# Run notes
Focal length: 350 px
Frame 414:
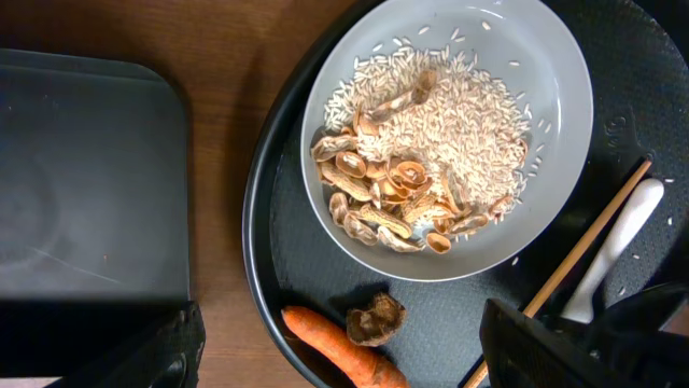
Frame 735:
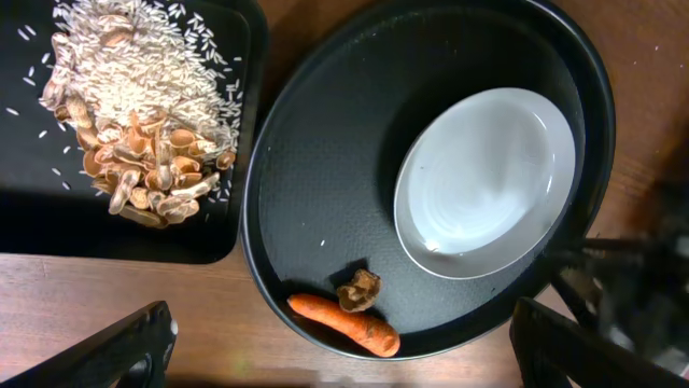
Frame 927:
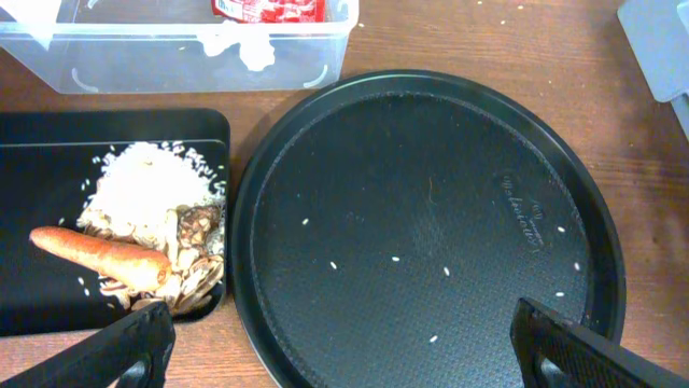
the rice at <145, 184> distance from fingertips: 291 millimetres.
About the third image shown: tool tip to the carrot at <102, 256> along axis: 148 millimetres.
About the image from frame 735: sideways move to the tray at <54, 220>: Left 210 millimetres.
